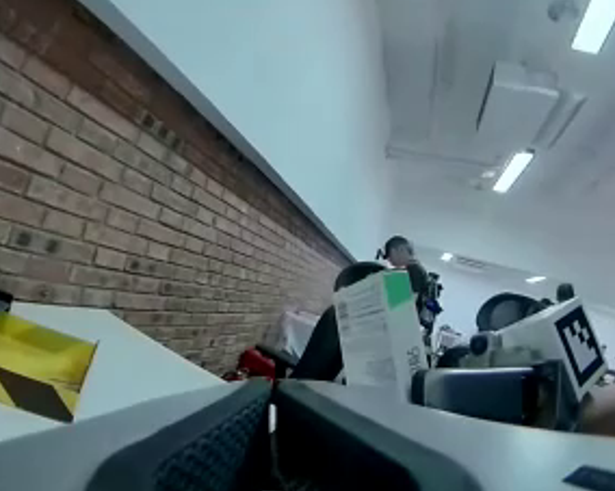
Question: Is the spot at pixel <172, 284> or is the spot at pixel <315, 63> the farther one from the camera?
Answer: The spot at pixel <315, 63>

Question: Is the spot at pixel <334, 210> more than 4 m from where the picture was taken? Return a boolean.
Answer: False

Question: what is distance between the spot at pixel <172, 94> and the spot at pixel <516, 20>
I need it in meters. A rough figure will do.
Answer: Approx. 2.6 m

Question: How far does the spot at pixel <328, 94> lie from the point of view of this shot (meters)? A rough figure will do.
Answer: Approx. 1.7 m

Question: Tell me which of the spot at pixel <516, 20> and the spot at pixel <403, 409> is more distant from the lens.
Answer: The spot at pixel <516, 20>

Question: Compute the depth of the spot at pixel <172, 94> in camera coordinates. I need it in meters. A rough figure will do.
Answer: Approx. 0.9 m

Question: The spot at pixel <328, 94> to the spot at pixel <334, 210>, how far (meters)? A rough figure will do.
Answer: Approx. 0.9 m

